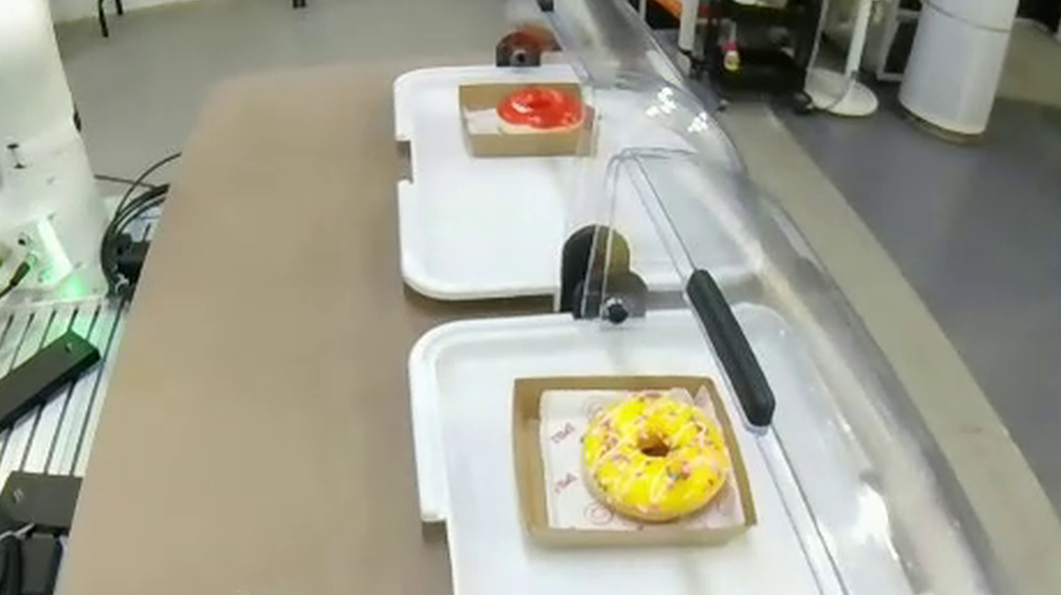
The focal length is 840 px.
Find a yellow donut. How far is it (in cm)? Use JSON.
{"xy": [656, 462], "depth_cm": 52.1}
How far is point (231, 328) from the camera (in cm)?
67.5
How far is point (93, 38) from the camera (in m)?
3.429
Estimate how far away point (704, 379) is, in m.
0.575
